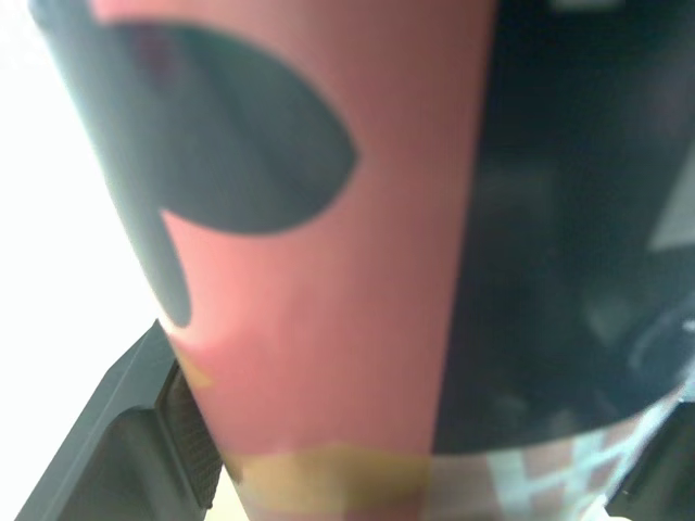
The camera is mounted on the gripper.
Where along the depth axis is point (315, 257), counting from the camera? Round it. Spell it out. Two inches
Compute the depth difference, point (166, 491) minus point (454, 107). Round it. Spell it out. One inch
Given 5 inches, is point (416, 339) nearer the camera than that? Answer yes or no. Yes
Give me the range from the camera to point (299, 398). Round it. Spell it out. Three inches
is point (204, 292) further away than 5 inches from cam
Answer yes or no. No
